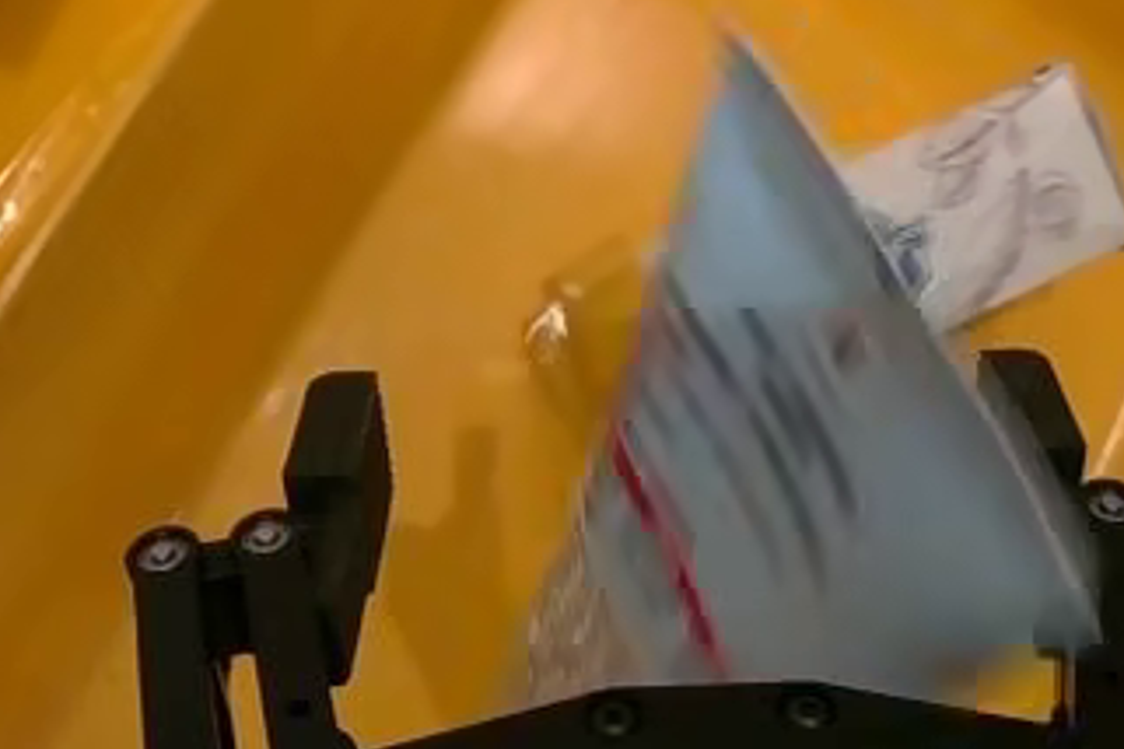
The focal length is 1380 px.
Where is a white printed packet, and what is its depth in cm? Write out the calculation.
Pixel: (1013, 187)
Opposite edges: (954, 112), (1032, 288)
Span in the image = sqrt((1032 - 954)^2 + (288 - 112)^2) = 193 px
Real span ≈ 3.3 cm
Distance from the camera = focal length * real span / span in the image = 1380 * 3.3 / 193 = 23.6 cm
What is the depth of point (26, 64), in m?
0.26
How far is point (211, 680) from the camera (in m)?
0.14
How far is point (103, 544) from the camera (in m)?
0.23
